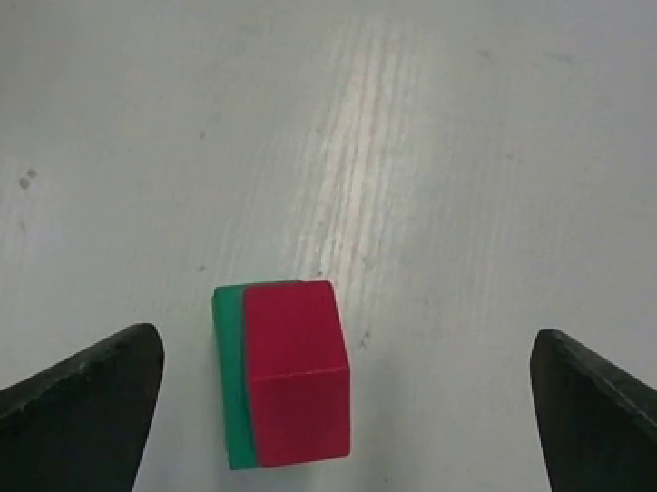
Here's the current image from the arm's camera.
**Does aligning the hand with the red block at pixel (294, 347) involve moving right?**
nope

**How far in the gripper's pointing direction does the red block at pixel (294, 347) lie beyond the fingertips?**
About 0.033 m, forward only.

